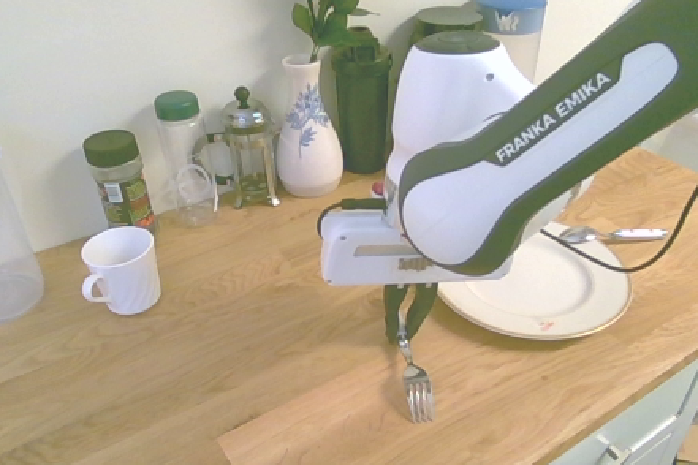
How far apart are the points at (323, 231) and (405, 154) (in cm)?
12.1
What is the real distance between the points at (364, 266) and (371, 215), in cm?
5.4
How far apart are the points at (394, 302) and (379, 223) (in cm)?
11.2
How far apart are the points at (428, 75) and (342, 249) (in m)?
0.19
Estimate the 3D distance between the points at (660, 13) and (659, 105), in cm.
4.5
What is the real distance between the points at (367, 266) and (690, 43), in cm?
37.0
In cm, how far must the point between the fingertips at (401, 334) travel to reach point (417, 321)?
3.6
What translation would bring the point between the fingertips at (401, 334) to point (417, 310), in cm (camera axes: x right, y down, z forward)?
1.5, -3.1, -3.9
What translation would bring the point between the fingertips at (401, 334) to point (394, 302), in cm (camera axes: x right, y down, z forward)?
-1.0, -4.0, -5.1
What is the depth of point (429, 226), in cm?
43.1
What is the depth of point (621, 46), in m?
0.33
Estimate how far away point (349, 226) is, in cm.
59.1
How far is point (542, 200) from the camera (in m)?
0.39
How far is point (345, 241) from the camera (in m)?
0.60
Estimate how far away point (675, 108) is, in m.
0.33
